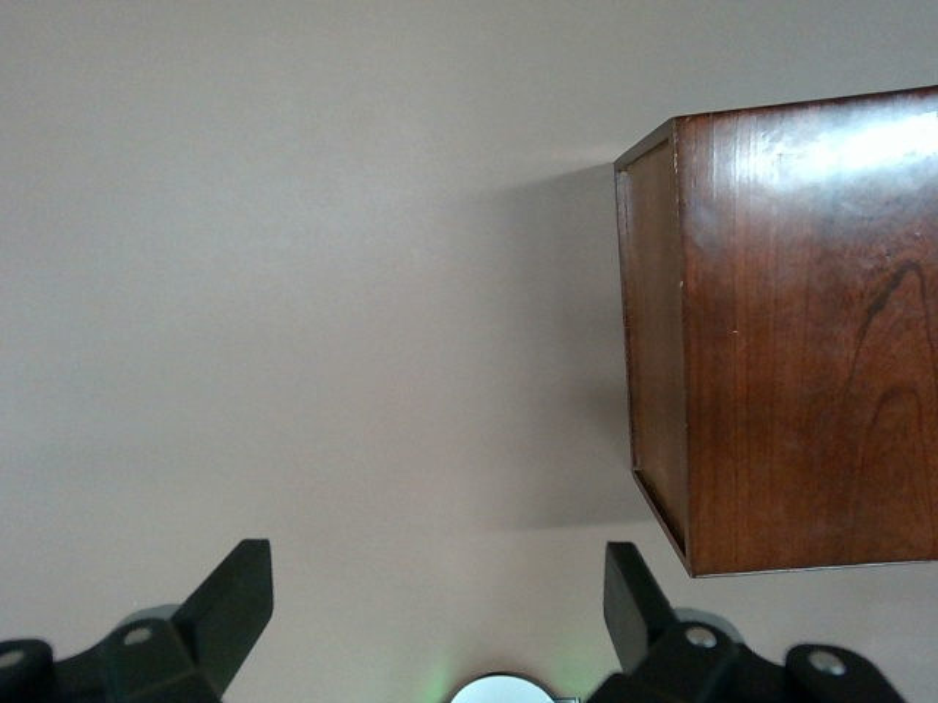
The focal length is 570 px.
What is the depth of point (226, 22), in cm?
57.9
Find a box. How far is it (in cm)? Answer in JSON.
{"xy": [792, 324], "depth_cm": 40.1}
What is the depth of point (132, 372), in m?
0.654
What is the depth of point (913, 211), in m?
0.383
